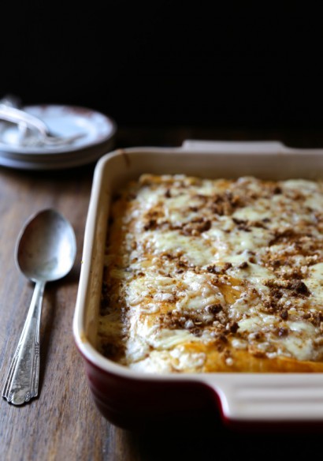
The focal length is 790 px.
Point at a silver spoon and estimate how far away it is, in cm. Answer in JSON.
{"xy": [40, 268], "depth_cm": 62.2}
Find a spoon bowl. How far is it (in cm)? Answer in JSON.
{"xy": [46, 247], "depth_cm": 64.1}
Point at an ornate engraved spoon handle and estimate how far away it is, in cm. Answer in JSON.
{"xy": [26, 355], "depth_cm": 54.0}
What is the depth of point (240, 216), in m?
0.63
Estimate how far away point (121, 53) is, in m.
0.91
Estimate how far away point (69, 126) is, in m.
0.85
